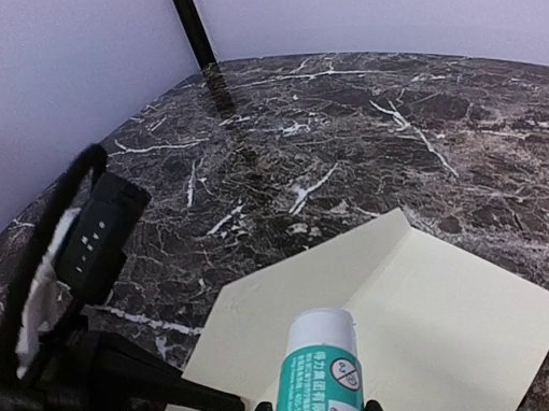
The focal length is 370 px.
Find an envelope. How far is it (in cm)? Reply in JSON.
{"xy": [456, 334], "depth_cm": 18.5}
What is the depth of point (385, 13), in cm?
49.7
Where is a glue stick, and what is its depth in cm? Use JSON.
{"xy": [320, 409], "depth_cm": 7.8}
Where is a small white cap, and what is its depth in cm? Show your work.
Pixel: (324, 326)
Edge pixels: (290, 332), (354, 332)
Size in the image = 354 − 290 = 64 px
Physical size ≈ 1.9 cm
Distance = focal length × physical size ÷ size in the image = 370 × 1.9 ÷ 64 = 11.0 cm
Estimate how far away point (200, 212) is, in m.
0.325
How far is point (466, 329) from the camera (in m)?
0.186
